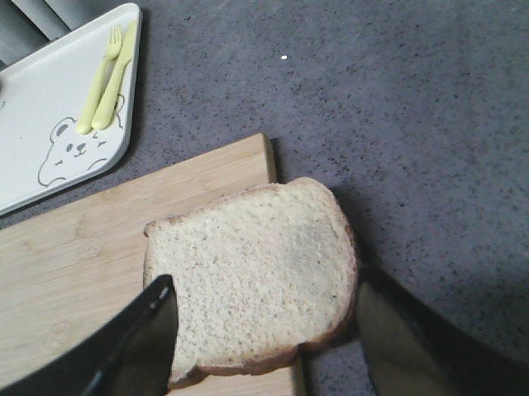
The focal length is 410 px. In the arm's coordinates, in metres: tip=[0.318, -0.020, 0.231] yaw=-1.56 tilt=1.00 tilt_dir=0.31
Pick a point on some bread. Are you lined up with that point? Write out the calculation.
Bread: pixel (259, 261)
Spot straight below the gripper: (375, 370)
Offset right in the image ≈ -0.050 m
Offset up in the image ≈ 0.057 m
Image right, in the arm's axes = (cos(yaw), sin(yaw)) = (cos(-1.56), sin(-1.56)) = (0.011, -1.000)
Image up, in the arm's axes = (-sin(yaw), cos(yaw)) = (1.000, 0.011)
Move = offset right × image right + offset up × image up = -0.050 × (0.011, -1.000) + 0.057 × (1.000, 0.011) = (0.056, 0.051) m
Target = tip + move = (0.318, -0.020) + (0.056, 0.051) = (0.374, 0.031) m
Length of the move = √(0.056² + 0.051²) = 0.076 m
Lined up (within 0.02 m)? 0.076 ≥ 0.02, so no
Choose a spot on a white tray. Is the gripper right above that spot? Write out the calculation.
White tray: pixel (45, 157)
Spot straight below the gripper: (375, 370)
Offset right in the image ≈ -0.320 m
Offset up in the image ≈ 0.239 m
Image right, in the arm's axes = (cos(yaw), sin(yaw)) = (cos(-1.56), sin(-1.56)) = (0.011, -1.000)
Image up, in the arm's axes = (-sin(yaw), cos(yaw)) = (1.000, 0.011)
Move = offset right × image right + offset up × image up = -0.320 × (0.011, -1.000) + 0.239 × (1.000, 0.011) = (0.235, 0.323) m
Target = tip + move = (0.318, -0.020) + (0.235, 0.323) = (0.553, 0.303) m
Length of the move = √(0.235² + 0.323²) = 0.399 m
Lined up (within 0.02 m)? 0.399 ≥ 0.02, so no
